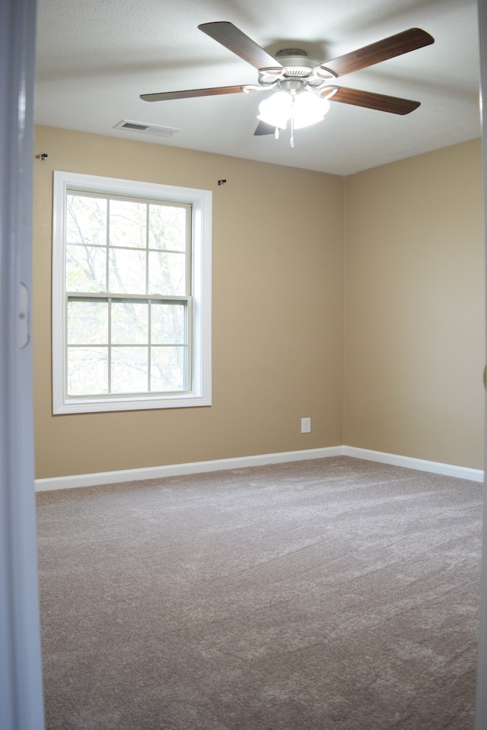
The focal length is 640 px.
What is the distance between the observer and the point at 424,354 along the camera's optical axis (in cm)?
523

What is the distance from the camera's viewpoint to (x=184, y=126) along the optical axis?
4.47 m

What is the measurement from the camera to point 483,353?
4.55 m

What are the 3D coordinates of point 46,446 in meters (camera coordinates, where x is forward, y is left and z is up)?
(4.50, 1.38, -0.57)

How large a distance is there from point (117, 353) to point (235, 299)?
1090 millimetres

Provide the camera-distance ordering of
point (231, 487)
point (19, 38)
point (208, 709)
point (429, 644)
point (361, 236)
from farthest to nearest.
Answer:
1. point (361, 236)
2. point (231, 487)
3. point (429, 644)
4. point (208, 709)
5. point (19, 38)

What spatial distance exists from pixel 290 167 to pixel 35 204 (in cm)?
229

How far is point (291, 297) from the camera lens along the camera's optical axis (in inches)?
223

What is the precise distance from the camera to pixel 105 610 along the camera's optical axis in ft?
8.04

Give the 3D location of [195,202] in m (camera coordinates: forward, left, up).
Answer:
(5.20, 0.38, 1.31)

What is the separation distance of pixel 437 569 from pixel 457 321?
8.31 ft

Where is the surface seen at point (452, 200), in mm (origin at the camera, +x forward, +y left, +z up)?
(4984, -1619, 1277)

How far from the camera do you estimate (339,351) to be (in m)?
5.98

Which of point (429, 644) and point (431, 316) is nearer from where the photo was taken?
point (429, 644)

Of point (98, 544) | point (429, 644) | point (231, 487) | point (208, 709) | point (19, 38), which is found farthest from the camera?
point (231, 487)

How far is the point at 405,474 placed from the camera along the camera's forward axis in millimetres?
5031

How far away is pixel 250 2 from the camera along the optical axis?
292cm

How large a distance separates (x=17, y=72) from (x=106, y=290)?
158 inches

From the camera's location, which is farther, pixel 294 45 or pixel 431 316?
pixel 431 316

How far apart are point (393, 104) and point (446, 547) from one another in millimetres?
2295

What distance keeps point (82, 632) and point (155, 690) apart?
0.51 m

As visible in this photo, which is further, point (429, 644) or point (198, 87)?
point (198, 87)

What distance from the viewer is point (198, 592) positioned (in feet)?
8.59
